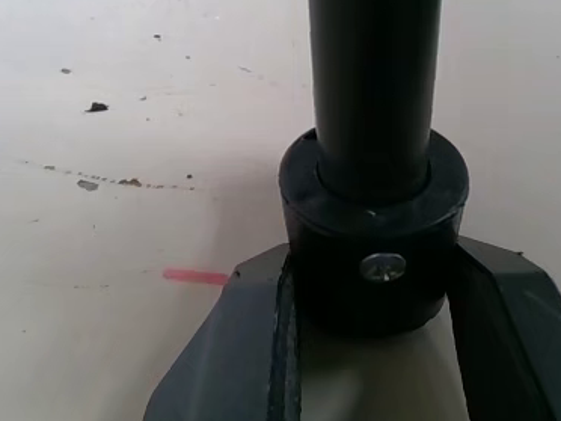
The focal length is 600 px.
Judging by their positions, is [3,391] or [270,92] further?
[270,92]

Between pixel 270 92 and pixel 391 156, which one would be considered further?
pixel 270 92

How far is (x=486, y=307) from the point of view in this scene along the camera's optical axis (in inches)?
2.94

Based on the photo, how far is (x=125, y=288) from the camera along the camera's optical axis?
4.20 inches

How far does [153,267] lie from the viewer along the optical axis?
10.9 centimetres

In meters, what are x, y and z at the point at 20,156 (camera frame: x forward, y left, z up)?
(0.127, 0.054, 0.011)

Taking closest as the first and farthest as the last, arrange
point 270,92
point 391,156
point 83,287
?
1. point 391,156
2. point 83,287
3. point 270,92

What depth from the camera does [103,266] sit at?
11.0cm

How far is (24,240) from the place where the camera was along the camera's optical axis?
0.113 m

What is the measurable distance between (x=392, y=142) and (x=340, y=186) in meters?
0.010

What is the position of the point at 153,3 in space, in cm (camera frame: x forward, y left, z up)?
(16.5, 3.5, 5.7)

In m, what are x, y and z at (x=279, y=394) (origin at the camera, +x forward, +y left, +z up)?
(0.063, 0.000, -0.019)

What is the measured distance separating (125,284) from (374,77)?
0.201 ft

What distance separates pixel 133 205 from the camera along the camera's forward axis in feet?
0.388

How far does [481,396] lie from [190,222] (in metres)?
0.062

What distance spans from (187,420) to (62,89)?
10.1 centimetres

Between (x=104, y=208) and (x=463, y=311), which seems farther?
(x=104, y=208)

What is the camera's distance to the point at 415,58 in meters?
0.068

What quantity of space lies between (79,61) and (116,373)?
8.3 centimetres

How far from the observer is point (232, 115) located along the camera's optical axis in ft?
0.445

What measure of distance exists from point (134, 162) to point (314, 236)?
0.058m

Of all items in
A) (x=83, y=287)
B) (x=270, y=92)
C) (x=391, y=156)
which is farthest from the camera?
(x=270, y=92)

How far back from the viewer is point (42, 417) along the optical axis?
9.2 centimetres
